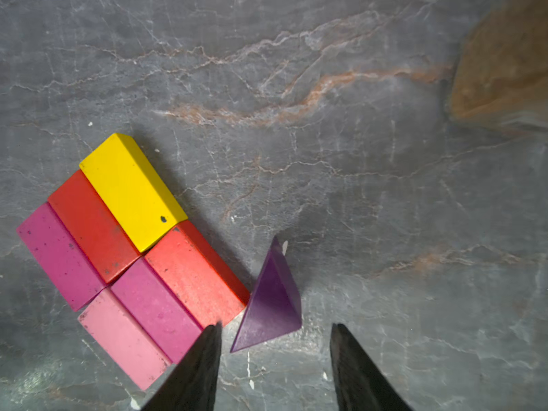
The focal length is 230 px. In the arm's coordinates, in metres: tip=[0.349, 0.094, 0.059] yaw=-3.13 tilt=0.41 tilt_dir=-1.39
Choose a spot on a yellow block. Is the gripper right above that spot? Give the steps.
Yellow block: pixel (123, 177)
Spot straight below the gripper: (280, 308)
Gap right in the image ≈ -0.092 m
Gap up in the image ≈ 0.062 m
Image right, in the arm's axes = (cos(yaw), sin(yaw)) = (cos(-3.13), sin(-3.13)) = (-1.000, -0.012)
Image up, in the arm's axes = (-sin(yaw), cos(yaw)) = (0.012, -1.000)
Move = gap right * image right + gap up * image up = -0.092 * (-1.000, -0.012) + 0.062 * (0.012, -1.000) = (0.093, -0.061) m
New position = tip + move = (0.349, 0.094) + (0.093, -0.061) = (0.442, 0.033) m
Length of the move = sqrt(0.093^2 + (-0.061)^2) = 0.111 m
Lined up (within 0.02 m)? 0.111 >= 0.02, so no
